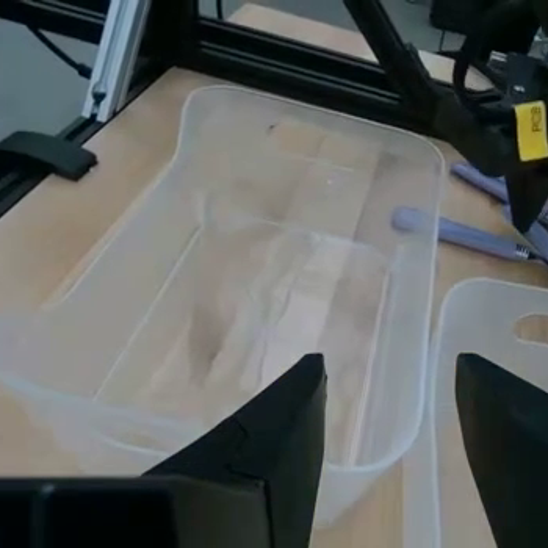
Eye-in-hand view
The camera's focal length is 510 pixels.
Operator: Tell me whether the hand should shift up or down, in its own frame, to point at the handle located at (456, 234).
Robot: Down.
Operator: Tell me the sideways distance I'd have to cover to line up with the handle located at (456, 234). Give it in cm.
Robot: 6.3 centimeters right.
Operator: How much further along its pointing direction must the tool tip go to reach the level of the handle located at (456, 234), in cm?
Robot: 25.5 centimeters.
